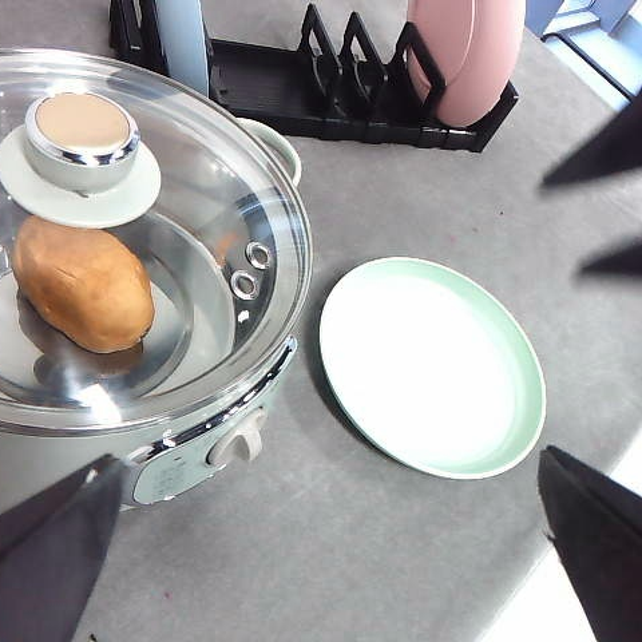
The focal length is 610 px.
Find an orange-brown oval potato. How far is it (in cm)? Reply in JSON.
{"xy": [83, 284], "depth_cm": 33.3}
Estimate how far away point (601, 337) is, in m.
0.619
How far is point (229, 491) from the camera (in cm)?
40.1
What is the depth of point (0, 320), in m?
0.368
